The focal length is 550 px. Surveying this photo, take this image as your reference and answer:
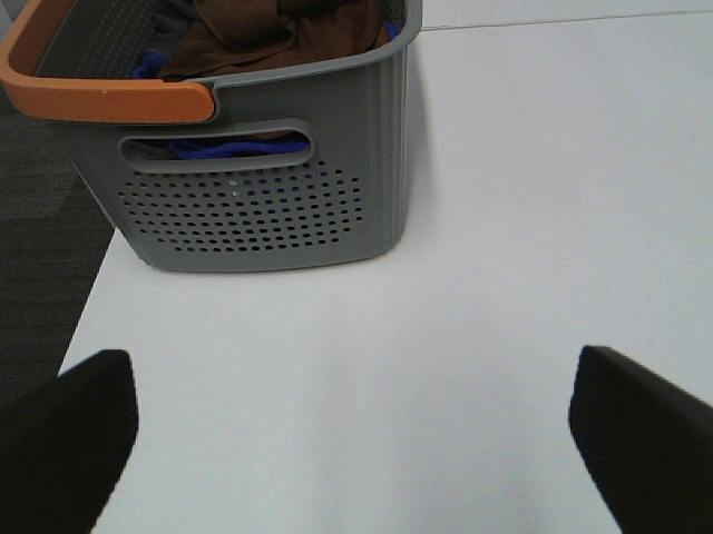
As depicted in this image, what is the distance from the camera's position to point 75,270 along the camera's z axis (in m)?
1.410

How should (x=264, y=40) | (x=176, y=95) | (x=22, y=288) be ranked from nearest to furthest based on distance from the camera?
(x=176, y=95) → (x=264, y=40) → (x=22, y=288)

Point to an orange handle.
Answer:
(105, 98)

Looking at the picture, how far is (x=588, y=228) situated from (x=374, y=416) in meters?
0.239

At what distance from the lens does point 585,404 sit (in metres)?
0.116

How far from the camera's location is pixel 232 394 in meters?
0.389

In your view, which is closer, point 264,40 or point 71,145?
point 71,145

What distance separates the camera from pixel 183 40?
523 mm

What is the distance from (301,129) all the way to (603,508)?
282 mm

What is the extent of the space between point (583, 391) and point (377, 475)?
256 millimetres

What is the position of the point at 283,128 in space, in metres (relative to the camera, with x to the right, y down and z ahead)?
(-0.041, -0.067, 0.323)

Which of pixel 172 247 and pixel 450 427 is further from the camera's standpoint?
pixel 172 247

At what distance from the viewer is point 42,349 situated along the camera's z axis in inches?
50.00

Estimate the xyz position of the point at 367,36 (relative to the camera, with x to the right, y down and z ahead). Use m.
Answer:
(0.013, -0.207, 0.551)

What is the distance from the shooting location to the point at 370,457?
0.352 m

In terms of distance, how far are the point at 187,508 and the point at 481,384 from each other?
8.05 inches

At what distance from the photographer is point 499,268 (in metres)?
0.440

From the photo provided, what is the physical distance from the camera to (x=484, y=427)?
1.174 feet

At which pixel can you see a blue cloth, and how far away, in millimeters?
(240, 147), 353 millimeters
